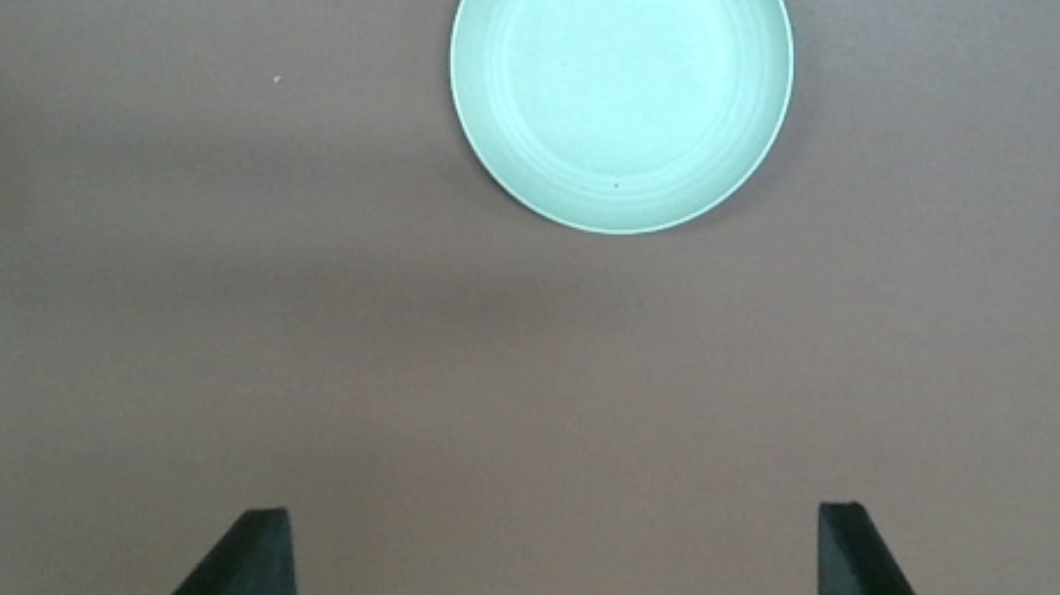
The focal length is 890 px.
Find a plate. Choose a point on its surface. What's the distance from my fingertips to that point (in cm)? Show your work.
Where the fingertips would meet: pixel (556, 522), depth: about 16.4 cm
Plate: pixel (621, 40), depth: about 59.8 cm
Forward = object depth - fingertip depth = 59.8 - 16.4 = 43.4 cm
Right of the fingertips: about 1.5 cm
Down from the fingertips: about -16.6 cm
Distance = sqrt(forward^2 + right^2 + down^2) = sqrt(43.4^2 + 1.5^2 + (-16.6)^2) = 46.5 cm
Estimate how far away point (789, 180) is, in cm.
61.6
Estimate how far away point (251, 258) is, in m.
0.632
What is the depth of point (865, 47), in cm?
60.1
